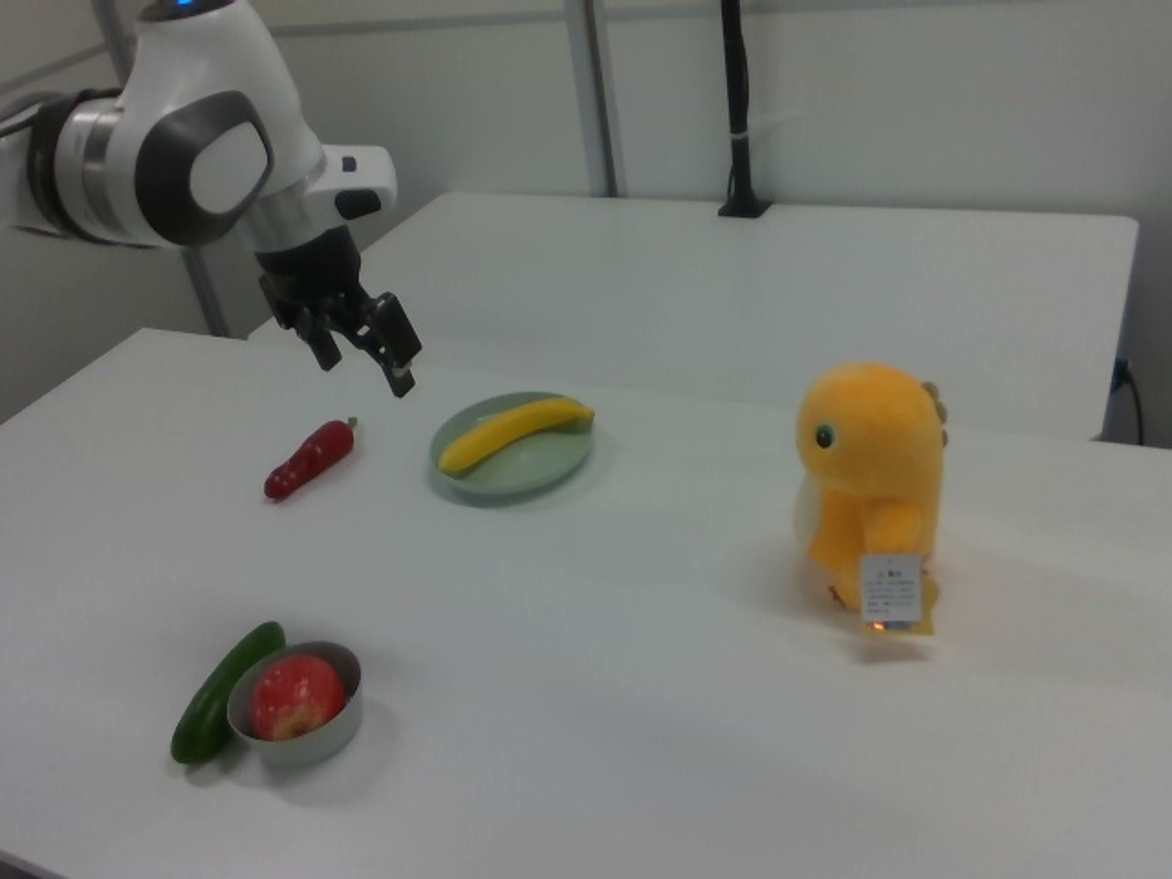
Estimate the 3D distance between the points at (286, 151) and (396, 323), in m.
0.162
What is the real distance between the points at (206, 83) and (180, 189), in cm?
7.8
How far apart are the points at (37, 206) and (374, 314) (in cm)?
24.7
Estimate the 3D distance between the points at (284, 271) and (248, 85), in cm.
15.3
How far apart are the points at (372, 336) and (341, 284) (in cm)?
5.6
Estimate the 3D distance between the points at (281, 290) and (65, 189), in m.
0.188
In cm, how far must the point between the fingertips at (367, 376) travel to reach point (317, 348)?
5.0
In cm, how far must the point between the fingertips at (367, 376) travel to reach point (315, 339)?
5.5
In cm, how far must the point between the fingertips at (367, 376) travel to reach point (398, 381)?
5.5
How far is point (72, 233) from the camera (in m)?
0.761
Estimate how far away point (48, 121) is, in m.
0.731
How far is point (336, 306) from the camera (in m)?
0.902
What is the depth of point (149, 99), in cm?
70.7
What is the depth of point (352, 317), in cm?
90.0
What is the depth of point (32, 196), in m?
0.738
